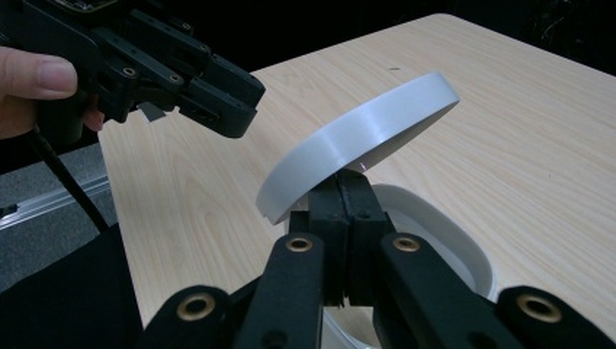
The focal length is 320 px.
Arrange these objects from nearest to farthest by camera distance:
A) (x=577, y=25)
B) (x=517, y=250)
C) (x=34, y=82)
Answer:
1. (x=34, y=82)
2. (x=517, y=250)
3. (x=577, y=25)

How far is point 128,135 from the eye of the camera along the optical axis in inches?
14.23

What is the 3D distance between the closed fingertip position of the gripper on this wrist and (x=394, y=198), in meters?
0.06

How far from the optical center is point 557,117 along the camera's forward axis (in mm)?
357

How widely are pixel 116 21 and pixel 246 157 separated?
0.558 ft

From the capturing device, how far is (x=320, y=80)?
42.8 cm

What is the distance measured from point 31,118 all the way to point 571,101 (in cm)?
52.4

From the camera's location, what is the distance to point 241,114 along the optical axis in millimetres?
179

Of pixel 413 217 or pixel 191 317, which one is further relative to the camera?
pixel 413 217

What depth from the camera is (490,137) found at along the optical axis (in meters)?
0.34

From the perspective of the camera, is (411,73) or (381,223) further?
(411,73)

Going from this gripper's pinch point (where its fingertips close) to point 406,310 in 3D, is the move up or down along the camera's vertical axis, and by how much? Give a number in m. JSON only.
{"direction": "down", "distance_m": 0.018}

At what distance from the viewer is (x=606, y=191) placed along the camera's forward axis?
0.28 m

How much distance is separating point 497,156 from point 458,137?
43 mm

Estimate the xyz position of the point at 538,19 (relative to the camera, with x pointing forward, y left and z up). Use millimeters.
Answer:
(1530, -1126, 754)

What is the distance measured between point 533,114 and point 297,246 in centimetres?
40.0

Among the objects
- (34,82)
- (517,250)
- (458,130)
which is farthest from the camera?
(458,130)

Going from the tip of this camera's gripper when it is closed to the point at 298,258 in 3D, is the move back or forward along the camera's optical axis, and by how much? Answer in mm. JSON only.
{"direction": "back", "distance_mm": 45}

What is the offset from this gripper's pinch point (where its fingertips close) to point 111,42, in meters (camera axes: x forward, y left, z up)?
(0.044, 0.107, 0.072)

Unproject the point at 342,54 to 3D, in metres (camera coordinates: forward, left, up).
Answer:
(0.478, -0.052, 0.181)

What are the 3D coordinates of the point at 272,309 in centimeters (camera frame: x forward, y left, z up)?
(5.3, 0.6, -2.3)

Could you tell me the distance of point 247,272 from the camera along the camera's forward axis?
24.1 centimetres

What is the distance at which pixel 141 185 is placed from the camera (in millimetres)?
308

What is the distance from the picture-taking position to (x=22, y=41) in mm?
149

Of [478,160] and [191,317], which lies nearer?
[191,317]

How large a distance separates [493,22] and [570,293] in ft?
4.75

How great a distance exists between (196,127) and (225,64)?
7.00 inches
